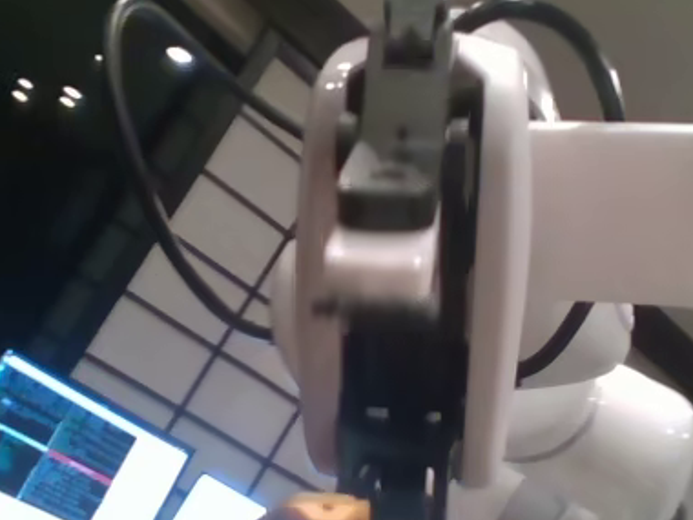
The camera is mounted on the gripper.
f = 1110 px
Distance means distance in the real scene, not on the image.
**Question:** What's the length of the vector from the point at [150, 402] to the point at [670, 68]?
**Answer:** 1.36 m.

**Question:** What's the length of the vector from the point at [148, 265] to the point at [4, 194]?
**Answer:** 0.34 m.

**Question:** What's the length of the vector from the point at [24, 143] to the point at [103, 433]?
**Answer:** 0.69 m.

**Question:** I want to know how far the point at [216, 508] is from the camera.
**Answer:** 2.20 m.

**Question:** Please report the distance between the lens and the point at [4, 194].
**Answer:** 2.37 m.

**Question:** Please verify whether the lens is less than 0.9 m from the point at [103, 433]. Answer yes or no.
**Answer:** No.

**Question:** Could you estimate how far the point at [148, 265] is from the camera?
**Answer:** 2.48 m.

